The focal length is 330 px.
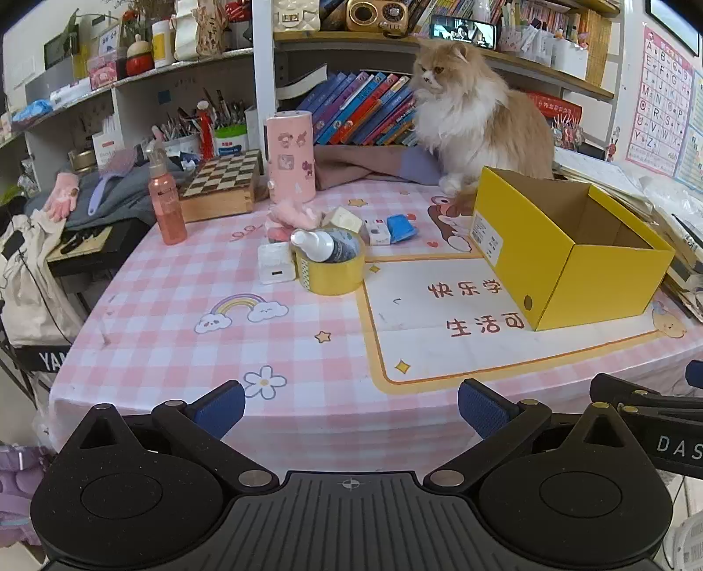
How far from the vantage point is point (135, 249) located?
18.58 inches

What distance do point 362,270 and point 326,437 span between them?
0.655 feet

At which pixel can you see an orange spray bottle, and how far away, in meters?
(165, 206), 0.431 meters

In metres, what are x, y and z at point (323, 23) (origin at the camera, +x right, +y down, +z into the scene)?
(-0.068, -0.635, 0.540)

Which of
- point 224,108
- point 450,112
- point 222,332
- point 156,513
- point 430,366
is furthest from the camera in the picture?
point 224,108

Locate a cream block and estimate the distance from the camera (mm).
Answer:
(344, 218), 425 mm

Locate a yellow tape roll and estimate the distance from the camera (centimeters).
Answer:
(329, 272), 36.5 centimeters

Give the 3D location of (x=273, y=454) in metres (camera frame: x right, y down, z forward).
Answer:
(-0.078, 0.147, 0.289)

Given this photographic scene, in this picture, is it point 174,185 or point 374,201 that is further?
point 374,201

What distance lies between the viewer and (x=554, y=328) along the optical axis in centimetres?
34.7

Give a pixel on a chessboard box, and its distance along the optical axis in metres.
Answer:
(225, 184), 0.542 metres

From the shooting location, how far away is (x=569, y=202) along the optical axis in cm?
46.9

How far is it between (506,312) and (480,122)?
36.2 cm

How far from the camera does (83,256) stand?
0.458 m

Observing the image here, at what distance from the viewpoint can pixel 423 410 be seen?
0.898 ft

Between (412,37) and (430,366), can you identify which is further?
(412,37)

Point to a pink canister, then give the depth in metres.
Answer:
(290, 155), 0.513 metres

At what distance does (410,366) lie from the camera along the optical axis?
0.307 metres

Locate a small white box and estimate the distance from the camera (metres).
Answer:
[378,231], 0.473 metres

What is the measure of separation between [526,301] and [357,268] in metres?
0.208

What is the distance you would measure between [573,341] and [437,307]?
17.9 cm

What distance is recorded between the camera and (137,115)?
0.677 meters

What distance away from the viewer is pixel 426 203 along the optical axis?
1.948ft
